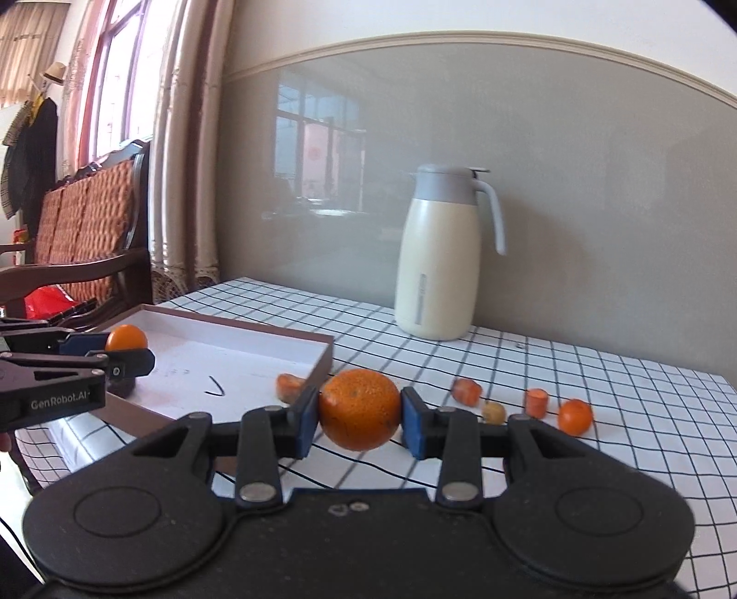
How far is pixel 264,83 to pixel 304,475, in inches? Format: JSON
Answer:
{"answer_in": 33.5}
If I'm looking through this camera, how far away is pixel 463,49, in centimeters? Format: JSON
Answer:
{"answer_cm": 49.0}
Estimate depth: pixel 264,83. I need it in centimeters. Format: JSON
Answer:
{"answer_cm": 69.3}
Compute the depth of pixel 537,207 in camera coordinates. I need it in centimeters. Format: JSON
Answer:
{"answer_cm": 52.5}
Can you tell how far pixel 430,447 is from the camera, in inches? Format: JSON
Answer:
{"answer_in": 3.8}
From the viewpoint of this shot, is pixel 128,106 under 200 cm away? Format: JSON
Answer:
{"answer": true}
